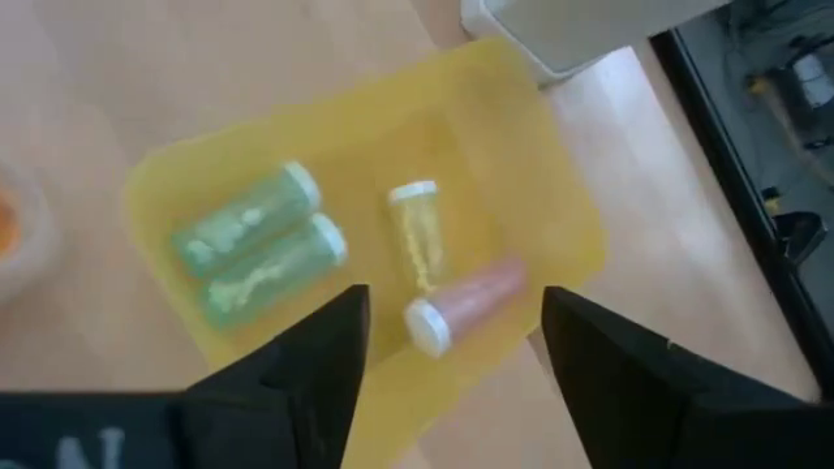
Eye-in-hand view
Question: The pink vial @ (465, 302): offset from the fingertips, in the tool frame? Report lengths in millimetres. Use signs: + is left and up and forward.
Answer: -18, -59, +105

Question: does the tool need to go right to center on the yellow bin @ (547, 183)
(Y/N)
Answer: Y

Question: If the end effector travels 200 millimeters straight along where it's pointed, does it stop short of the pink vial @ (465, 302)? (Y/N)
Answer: N

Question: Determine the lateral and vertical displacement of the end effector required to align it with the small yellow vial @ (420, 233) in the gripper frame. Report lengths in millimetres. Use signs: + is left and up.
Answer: +7, -31

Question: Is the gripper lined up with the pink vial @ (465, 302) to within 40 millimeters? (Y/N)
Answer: N

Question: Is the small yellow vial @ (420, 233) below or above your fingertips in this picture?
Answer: above

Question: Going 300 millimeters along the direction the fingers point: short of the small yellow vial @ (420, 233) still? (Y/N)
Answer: N

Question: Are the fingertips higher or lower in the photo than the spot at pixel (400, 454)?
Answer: higher

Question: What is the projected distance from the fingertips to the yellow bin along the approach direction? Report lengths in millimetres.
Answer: 137

